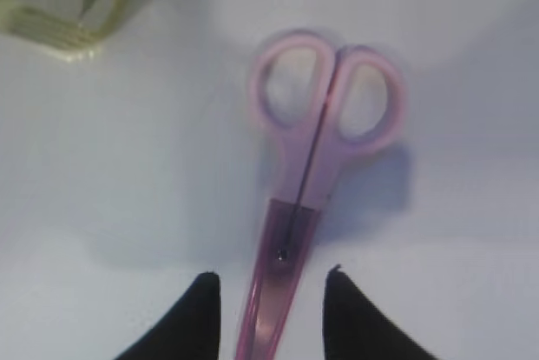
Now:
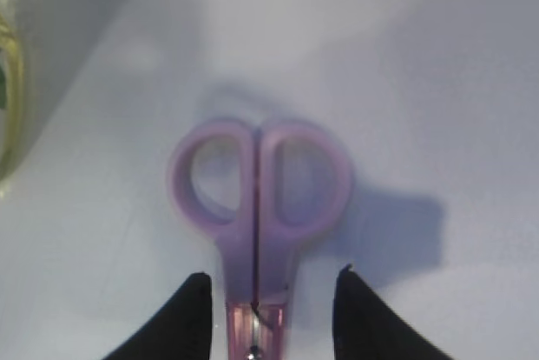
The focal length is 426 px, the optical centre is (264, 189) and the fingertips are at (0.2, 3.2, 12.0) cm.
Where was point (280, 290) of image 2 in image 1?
[323, 197]
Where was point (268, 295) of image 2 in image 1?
[311, 198]
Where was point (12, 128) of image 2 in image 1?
out of view
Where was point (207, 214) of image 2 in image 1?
[274, 117]
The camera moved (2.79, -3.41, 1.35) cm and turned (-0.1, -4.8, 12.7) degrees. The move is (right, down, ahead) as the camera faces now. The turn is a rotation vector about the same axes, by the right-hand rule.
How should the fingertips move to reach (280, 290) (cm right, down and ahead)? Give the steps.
In image 1: (323, 197)
Lens distortion: small
Corrected for the turn = (323, 197) rotated by (0.1, 4.8, -12.7) degrees = (360, 179)
Disparity in y = 179 - 290 = -111 px
Pixels from centre = 179 - 189 = -10 px
Depth = (focal length * move down - pixels from centre * move ahead) / disparity = (426 * (-3.41) - (-10) * 1.35) / (-111) = (-1452.66 - (-13.5)) / (-111) = -1439.16 / (-111) = 13.0 cm
Right of the camera = (x - centre x) * depth / focal length = (280 - 264) * 13.0 / 426 = 0.5 cm
Down from the camera = (y - centre y) * depth / focal length = (290 - 189) * 13.0 / 426 = 3.1 cm
From the fingertips = (right, down, depth) - fingertips = (0.5, 3.1, 13.0) - (0.2, 3.2, 12.0) = (0.3, -0.1, 1.0) cm
Between the fingers? maybe
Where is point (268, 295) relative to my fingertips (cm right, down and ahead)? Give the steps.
In image 1: (311, 198)
Lens distortion: small
Corrected for the turn = (311, 198) rotated by (0.1, 4.8, -12.7) degrees = (348, 183)
Disparity in y = 183 - 295 = -112 px
Pixels from centre = 183 - 189 = -6 px
Depth = (focal length * move down - pixels from centre * move ahead) / disparity = (426 * (-3.41) - (-6) * 1.35) / (-112) = (-1452.66 - (-8.1)) / (-112) = -1444.56 / (-112) = 12.9 cm
Right of the camera = (x - centre x) * depth / focal length = (268 - 264) * 12.9 / 426 = 0.1 cm
Down from the camera = (y - centre y) * depth / focal length = (295 - 189) * 12.9 / 426 = 3.2 cm
From the fingertips = (right, down, depth) - fingertips = (0.1, 3.2, 12.9) - (0.2, 3.2, 12.0) = (-0.1, 0.0, 0.9) cm
Between the fingers? maybe
